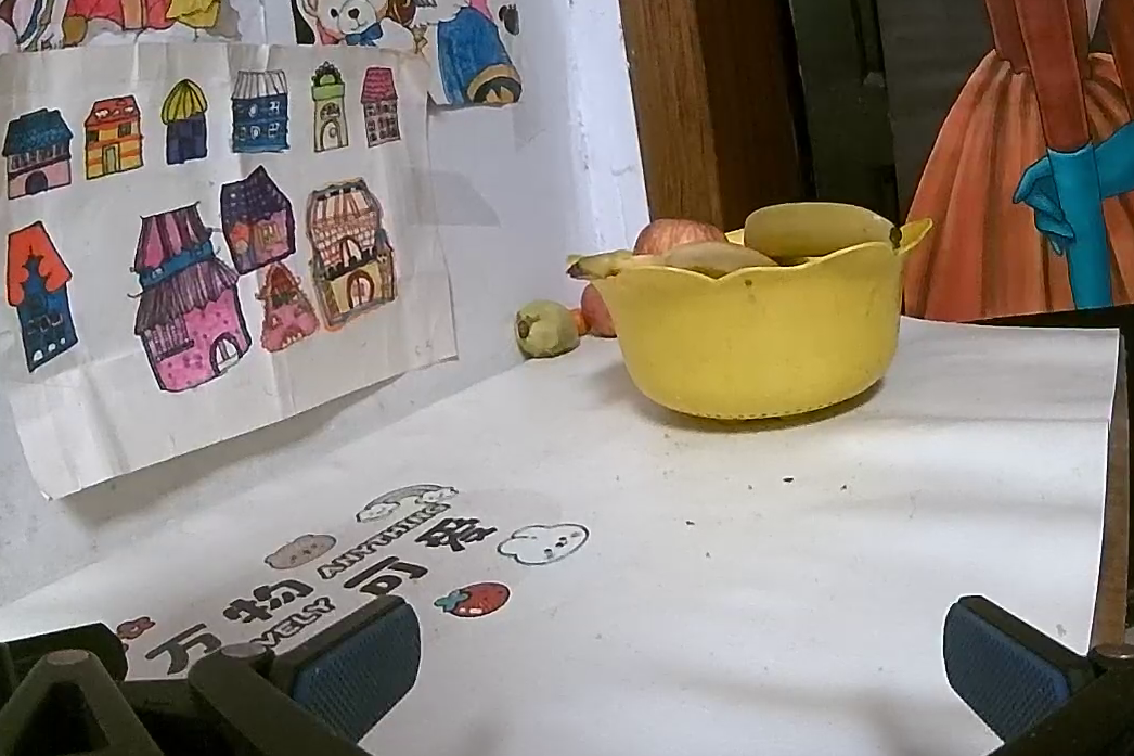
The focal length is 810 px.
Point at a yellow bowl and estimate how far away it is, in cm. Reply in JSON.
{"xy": [754, 343], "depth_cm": 42.7}
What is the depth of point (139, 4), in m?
0.379
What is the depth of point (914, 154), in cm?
93.2
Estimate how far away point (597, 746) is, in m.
0.226
